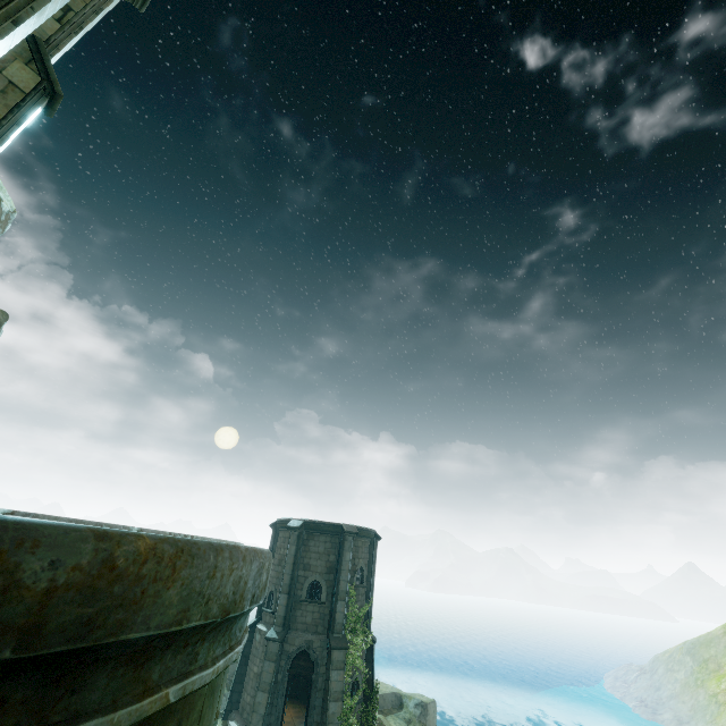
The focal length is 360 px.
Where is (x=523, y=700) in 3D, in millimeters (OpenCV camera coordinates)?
(24348, 51191, 55062)

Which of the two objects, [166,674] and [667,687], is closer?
[166,674]

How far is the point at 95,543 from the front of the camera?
999mm

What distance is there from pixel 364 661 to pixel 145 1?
104 ft

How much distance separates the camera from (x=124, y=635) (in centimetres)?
105

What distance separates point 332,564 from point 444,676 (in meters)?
82.3

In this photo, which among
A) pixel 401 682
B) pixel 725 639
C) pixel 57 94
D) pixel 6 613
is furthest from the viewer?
pixel 401 682

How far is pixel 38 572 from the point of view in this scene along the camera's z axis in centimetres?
87

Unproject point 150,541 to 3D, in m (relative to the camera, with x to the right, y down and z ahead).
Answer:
(-0.69, 0.58, 1.17)

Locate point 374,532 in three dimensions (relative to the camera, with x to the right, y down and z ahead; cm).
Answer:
(79, 1131, 2422)

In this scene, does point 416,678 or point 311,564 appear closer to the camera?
point 311,564

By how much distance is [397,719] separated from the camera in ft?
74.6

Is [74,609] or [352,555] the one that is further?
[352,555]

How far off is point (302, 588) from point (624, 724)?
51427 mm

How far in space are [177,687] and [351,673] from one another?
23558mm

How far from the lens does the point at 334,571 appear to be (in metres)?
21.3

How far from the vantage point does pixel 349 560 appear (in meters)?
21.5

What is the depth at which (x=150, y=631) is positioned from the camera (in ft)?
3.72

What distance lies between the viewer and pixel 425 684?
6975cm

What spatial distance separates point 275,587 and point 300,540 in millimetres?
3061

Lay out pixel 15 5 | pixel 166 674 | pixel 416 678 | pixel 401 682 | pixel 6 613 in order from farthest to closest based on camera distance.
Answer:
pixel 416 678, pixel 401 682, pixel 15 5, pixel 166 674, pixel 6 613

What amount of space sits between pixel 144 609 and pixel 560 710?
246 ft

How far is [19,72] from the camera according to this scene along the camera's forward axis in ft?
27.7
